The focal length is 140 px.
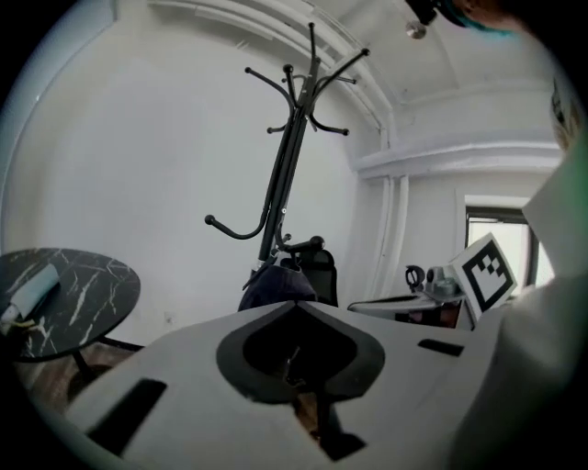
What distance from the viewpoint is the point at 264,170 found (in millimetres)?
900

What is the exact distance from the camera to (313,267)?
3.383 feet

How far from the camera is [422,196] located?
3.820 feet

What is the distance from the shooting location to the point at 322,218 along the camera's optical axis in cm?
124.4

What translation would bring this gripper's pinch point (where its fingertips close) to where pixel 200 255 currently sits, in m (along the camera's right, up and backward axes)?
(-0.567, -0.074, -0.624)

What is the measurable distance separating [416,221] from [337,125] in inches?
52.75

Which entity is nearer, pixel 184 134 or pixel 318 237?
pixel 318 237

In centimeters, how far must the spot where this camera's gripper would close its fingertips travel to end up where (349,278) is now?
166.1

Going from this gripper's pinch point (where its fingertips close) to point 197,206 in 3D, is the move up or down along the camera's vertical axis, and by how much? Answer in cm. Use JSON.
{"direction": "up", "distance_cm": 21.8}

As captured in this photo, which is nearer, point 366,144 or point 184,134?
point 184,134

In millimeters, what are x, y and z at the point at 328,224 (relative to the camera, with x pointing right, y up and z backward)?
(322, 94, -1286)

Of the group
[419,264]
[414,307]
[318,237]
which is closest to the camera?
[414,307]

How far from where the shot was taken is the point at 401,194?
122.8 centimetres

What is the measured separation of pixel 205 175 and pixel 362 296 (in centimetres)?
180.6

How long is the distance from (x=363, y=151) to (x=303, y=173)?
1.13m

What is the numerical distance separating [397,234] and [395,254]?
0.664 ft

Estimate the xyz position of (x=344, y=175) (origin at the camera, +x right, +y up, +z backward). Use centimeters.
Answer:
(53.1, 62.8, -137.1)

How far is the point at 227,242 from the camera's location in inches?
32.11

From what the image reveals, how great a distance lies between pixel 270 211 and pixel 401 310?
0.851 feet

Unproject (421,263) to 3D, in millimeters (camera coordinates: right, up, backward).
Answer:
(1248, -292, -1070)

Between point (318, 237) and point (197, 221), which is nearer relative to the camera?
point (318, 237)

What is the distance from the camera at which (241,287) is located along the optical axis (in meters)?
0.88

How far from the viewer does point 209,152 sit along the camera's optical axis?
69.5 centimetres

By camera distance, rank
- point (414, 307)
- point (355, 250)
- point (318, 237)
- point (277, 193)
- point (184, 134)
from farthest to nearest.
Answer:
point (355, 250), point (184, 134), point (277, 193), point (318, 237), point (414, 307)

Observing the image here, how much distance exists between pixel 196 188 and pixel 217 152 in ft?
0.85

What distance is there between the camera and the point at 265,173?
906mm

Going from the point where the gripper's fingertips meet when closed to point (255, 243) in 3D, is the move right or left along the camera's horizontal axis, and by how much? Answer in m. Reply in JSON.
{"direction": "left", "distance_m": 0.268}
